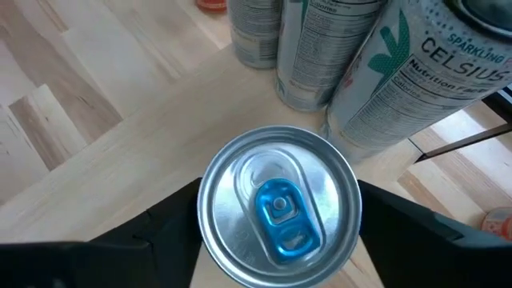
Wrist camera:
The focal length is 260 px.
Question: Report the distance the orange can at pixel <497, 223> lies ahead of the fingertips along the gripper's heading. Tell me briefly.
Answer: 96 mm ahead.

Question: How far should you strafe to line up with the orange can at pixel <497, 223>? Tell me briefly.
Answer: Close to 202 mm right.

Question: Please report the up or down distance, in the wrist camera image, between the gripper's pointing line and the orange can at pixel <497, 223>. Answer in a sentence.
Answer: Moving 93 mm down aligns it.

